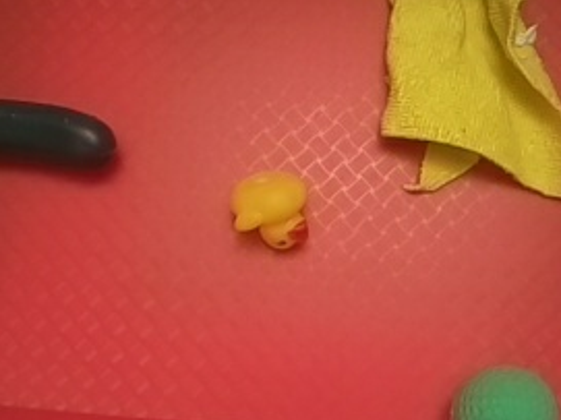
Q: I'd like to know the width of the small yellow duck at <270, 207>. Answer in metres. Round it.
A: Approximately 0.03 meters
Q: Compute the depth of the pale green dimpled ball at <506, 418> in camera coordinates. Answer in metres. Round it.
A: Approximately 0.26 meters
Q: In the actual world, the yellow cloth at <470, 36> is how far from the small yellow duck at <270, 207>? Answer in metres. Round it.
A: Approximately 0.12 meters
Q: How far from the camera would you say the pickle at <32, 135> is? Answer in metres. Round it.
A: Approximately 0.29 meters
